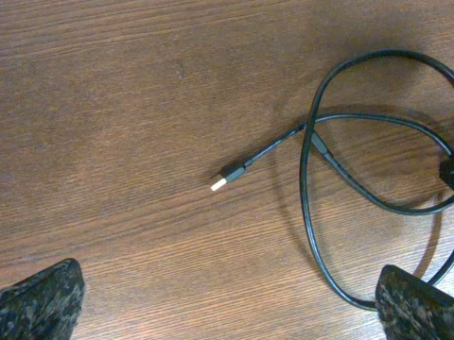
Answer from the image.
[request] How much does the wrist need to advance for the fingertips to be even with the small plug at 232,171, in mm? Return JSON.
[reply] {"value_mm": 158}
